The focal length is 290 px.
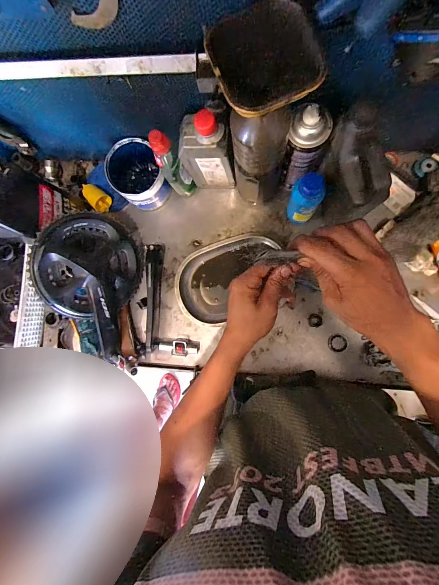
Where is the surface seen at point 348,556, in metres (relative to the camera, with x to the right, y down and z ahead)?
(0.079, 0.162, 0.176)

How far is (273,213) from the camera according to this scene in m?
0.573

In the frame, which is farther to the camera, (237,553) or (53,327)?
(53,327)

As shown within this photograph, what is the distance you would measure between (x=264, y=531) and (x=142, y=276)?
0.481 m

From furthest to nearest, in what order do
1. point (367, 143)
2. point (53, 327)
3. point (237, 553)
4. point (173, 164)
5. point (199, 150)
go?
point (53, 327)
point (173, 164)
point (199, 150)
point (367, 143)
point (237, 553)

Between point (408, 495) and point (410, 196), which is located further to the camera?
point (410, 196)

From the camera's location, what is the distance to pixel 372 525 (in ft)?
0.617

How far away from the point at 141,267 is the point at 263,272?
1.025ft

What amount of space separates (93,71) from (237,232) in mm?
328

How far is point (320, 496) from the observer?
0.221 metres

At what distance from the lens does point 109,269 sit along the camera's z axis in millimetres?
551

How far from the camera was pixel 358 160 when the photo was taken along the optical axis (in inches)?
15.37

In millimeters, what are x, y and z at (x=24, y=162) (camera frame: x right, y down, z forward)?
(-406, -271, 600)

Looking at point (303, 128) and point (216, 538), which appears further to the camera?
point (303, 128)

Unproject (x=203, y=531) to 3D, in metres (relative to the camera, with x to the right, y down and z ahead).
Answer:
(-0.012, 0.189, 0.229)

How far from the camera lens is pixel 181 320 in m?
0.581

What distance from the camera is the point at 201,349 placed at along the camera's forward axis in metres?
0.569

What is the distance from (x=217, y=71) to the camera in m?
0.250

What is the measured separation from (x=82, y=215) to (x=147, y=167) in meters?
0.170

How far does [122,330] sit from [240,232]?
302 mm

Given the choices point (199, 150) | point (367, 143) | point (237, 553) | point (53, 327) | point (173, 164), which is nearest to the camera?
point (237, 553)

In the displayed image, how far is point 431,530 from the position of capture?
0.590ft

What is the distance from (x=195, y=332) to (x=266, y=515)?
1.229ft
